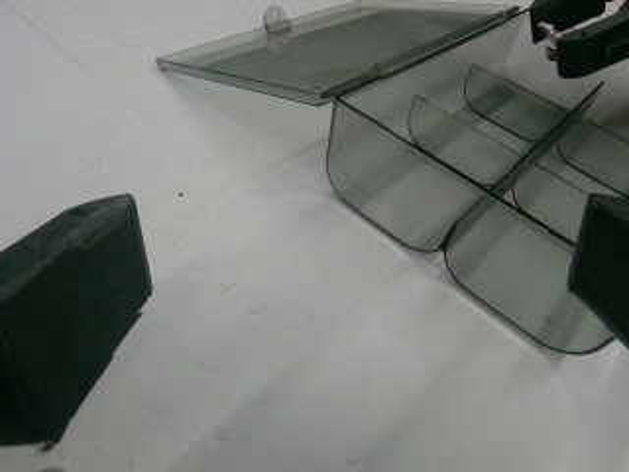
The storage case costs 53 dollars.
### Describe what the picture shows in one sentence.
A transparent compartment box with its hinged lid open sits on a white surface, with dark gripper fingers at the edges of the view.

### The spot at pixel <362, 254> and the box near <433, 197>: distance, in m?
0.036 m

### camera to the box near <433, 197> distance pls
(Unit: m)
0.150 m

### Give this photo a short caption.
Open clear divided box

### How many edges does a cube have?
A cube has 12 edges.

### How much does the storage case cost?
The storage case costs 53 dollars.

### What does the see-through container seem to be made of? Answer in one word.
Plastic

